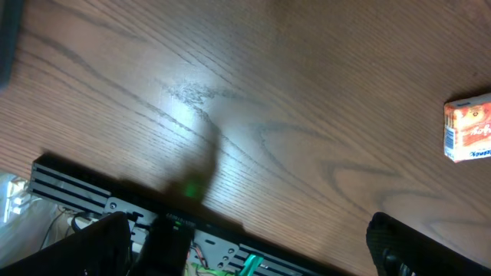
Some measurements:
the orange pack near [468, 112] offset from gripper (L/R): 24.8 centimetres to the right
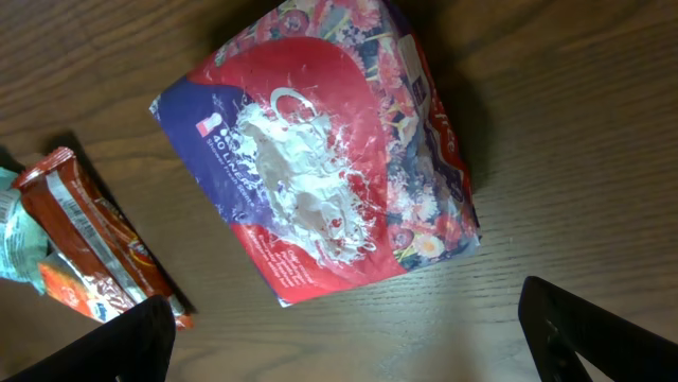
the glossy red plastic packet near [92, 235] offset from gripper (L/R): 18.3 centimetres to the left
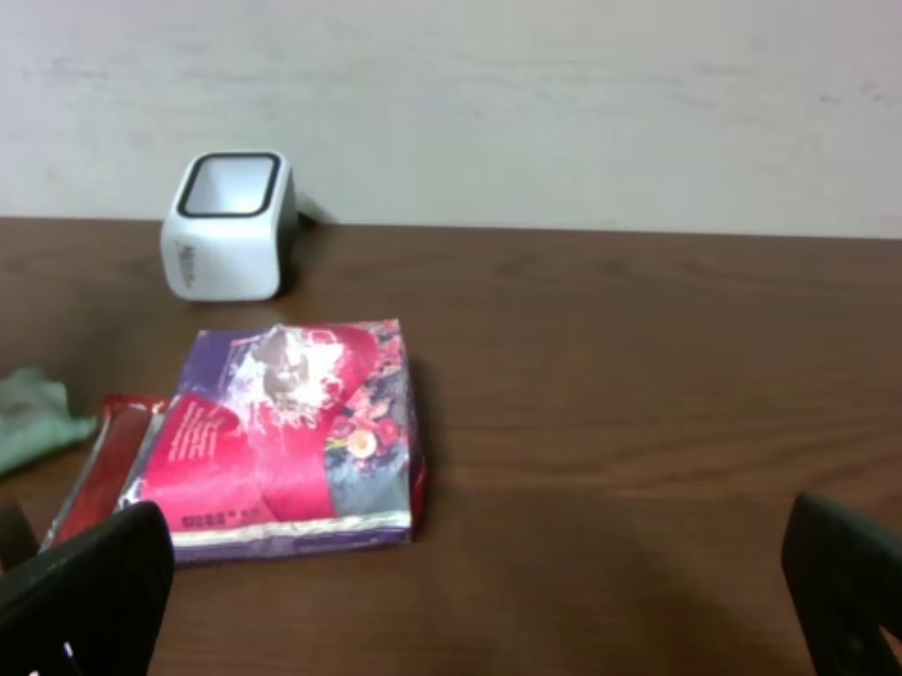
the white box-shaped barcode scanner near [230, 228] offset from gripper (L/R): 17.8 centimetres to the left
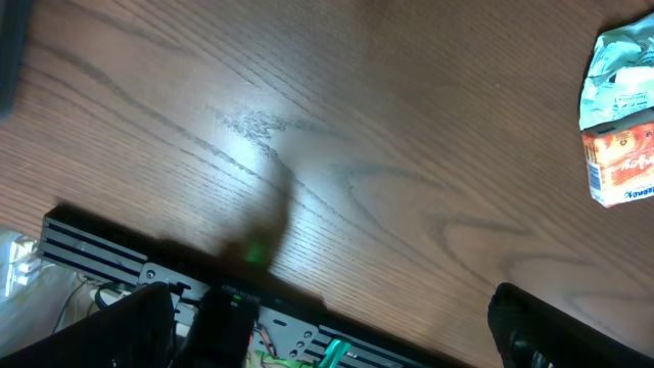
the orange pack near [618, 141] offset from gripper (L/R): 24.1 centimetres to the right
